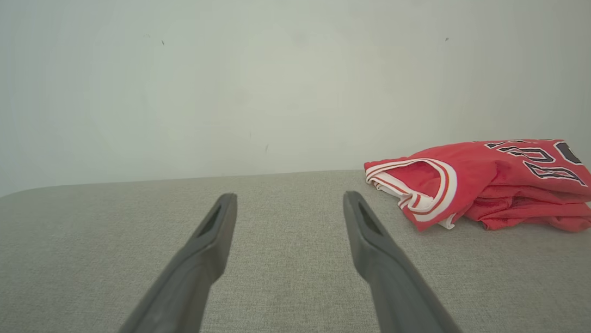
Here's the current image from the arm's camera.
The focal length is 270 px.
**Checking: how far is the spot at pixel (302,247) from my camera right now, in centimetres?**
27.9 centimetres.

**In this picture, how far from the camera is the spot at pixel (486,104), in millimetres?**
Depth: 586 millimetres.

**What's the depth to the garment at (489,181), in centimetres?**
Maybe 27.3 centimetres.

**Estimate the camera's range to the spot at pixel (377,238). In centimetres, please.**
Maybe 8.5 centimetres.

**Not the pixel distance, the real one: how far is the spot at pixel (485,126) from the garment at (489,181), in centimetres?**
Just about 41.2 centimetres.

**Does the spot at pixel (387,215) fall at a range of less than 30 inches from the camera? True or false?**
True.

